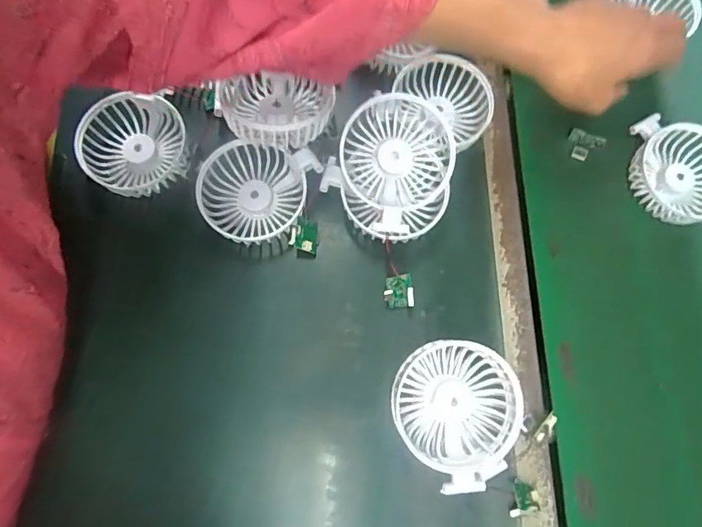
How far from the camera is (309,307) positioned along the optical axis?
0.41 meters

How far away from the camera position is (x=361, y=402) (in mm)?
382

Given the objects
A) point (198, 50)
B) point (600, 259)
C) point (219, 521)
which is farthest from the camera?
point (600, 259)

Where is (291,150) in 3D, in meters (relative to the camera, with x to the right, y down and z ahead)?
(-0.050, -0.095, 0.393)

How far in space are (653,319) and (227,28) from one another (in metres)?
0.51

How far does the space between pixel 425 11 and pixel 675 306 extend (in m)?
0.42

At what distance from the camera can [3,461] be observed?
0.942 feet

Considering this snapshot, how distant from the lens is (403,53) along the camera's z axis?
410mm

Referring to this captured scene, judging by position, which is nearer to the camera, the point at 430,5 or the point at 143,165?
the point at 430,5

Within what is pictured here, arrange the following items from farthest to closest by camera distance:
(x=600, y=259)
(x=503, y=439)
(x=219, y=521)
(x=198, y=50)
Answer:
1. (x=600, y=259)
2. (x=219, y=521)
3. (x=503, y=439)
4. (x=198, y=50)

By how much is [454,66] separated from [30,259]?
365mm

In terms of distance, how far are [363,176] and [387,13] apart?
0.14m

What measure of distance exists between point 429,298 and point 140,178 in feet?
0.89

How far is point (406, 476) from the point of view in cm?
36.1

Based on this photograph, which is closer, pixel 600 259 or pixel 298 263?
pixel 298 263

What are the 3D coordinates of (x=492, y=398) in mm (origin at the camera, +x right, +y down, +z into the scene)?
(107, 102, 352)

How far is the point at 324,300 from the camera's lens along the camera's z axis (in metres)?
0.41

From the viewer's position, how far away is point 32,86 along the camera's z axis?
0.24m

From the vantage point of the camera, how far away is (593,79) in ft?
1.12

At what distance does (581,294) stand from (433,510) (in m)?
0.32

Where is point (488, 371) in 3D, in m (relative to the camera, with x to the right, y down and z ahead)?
(0.105, 0.082, 0.354)

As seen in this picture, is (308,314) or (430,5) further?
(308,314)

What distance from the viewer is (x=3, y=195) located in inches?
9.94
